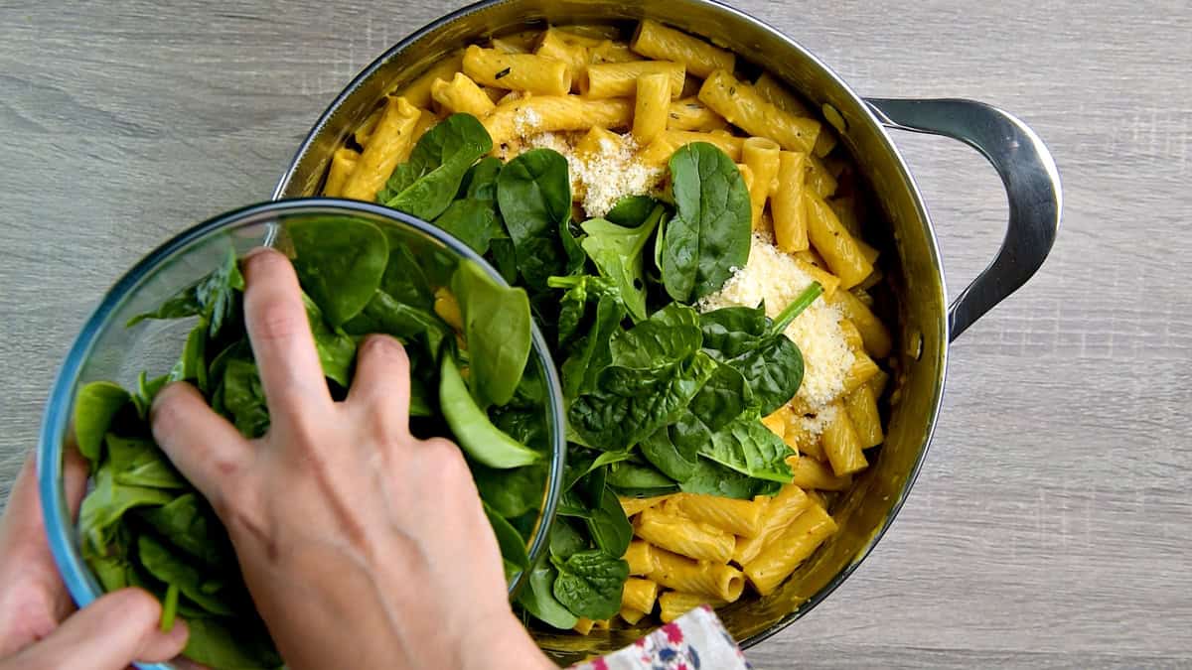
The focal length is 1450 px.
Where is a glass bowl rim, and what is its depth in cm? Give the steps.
Location: (154, 262)
Opposite edges: (43, 420), (532, 324)
Apparent size = √((532 - 43)² + (420 - 324)²) = 498 px
Actual size ≈ 17.2 cm
Distance = focal length · actual size / apparent size = 1450 · 17.2 / 498 = 50.1 cm
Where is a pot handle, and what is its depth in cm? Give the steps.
Location: (1015, 177)
Opposite edges: (959, 100), (1025, 282)
Apparent size = √((1025 - 959)² + (282 - 100)²) = 194 px
Actual size ≈ 8.4 cm
Distance = focal length · actual size / apparent size = 1450 · 8.4 / 194 = 62.8 cm
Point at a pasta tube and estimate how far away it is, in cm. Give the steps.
Location: (554, 116)
Opposite edges: (481, 122), (632, 108)
Apparent size = √((632 - 481)² + (122 - 108)²) = 152 px
Actual size ≈ 6.6 cm
Distance = focal length · actual size / apparent size = 1450 · 6.6 / 152 = 63.0 cm
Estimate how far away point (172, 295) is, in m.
0.525
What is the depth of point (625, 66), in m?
0.646
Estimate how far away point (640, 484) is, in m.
0.609
